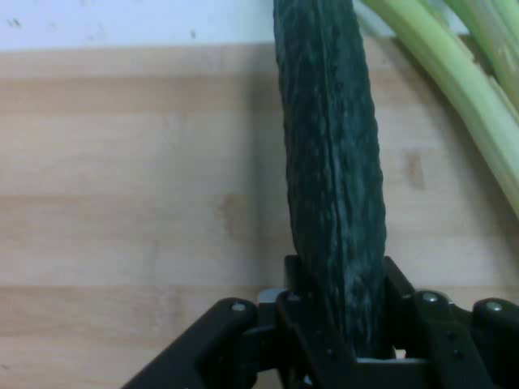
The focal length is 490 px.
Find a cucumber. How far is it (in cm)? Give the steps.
Position in the image: (334, 173)
Opposite edges: (287, 182), (381, 174)
Size in pixels = √((381 - 287)² + (182 - 174)²) = 94 px
Real size ≈ 3.1 cm
Depth = focal length × real size / size in pixels = 490 × 3.1 / 94 = 16.2 cm
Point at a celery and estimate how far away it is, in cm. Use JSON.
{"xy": [491, 117], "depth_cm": 23.4}
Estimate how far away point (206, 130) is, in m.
0.271
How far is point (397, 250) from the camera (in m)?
0.242
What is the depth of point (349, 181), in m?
0.154
